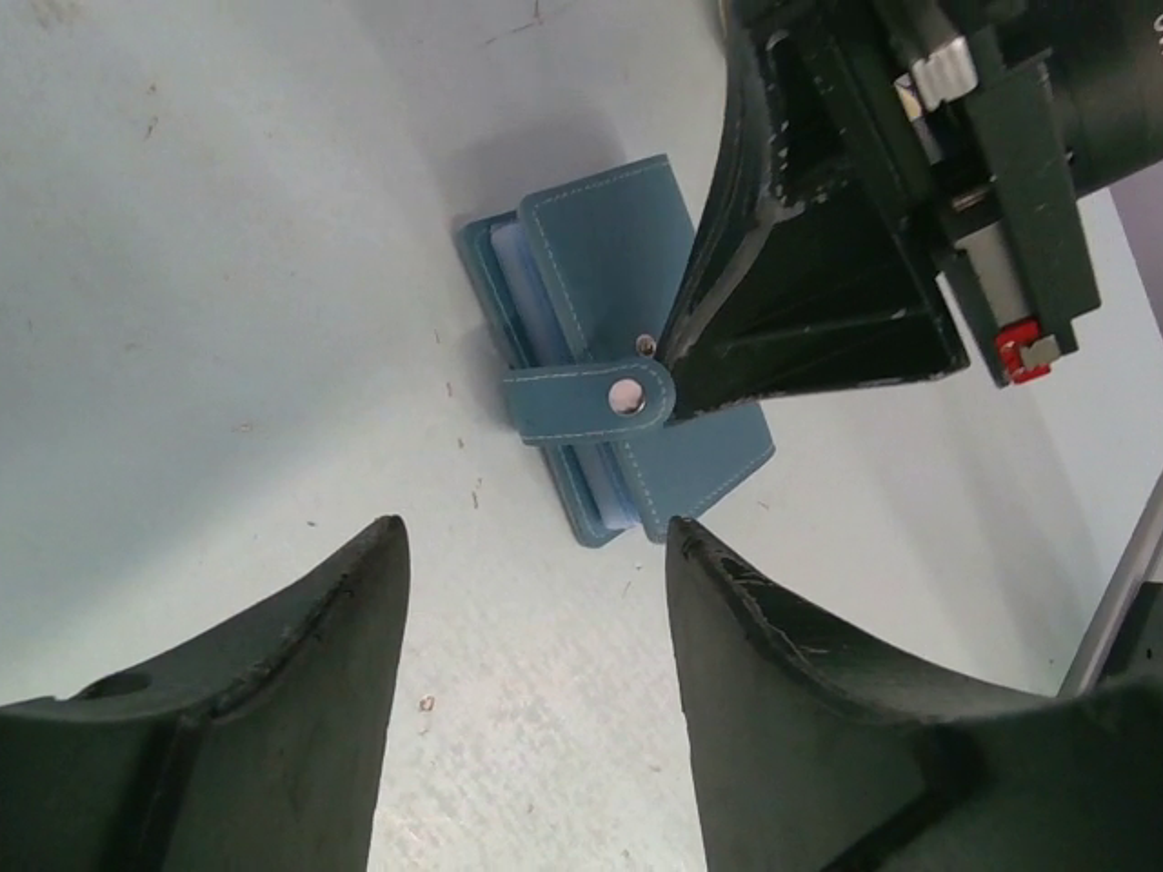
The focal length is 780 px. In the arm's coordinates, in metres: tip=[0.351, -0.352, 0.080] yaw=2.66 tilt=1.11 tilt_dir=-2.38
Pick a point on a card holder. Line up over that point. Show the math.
Card holder: at (575, 262)
Where the gripper would land: (393, 535)
Offset right in the image ≈ 0.039 m
Offset up in the image ≈ 0.074 m
Image right, in the arm's axes = (cos(yaw), sin(yaw)) = (cos(2.66), sin(2.66)) = (-0.886, 0.463)
Image up, in the arm's axes = (-sin(yaw), cos(yaw)) = (-0.463, -0.886)
Move = offset right × image right + offset up × image up = 0.039 × (-0.886, 0.463) + 0.074 × (-0.463, -0.886) = (-0.069, -0.048) m
New position = tip + move = (0.351, -0.352) + (-0.069, -0.048) = (0.282, -0.400) m
Distance to move = √((-0.069)² + (-0.048)²) = 0.084 m
Lined up before moving (within 0.02 m)? 0.084 ≥ 0.02, so no
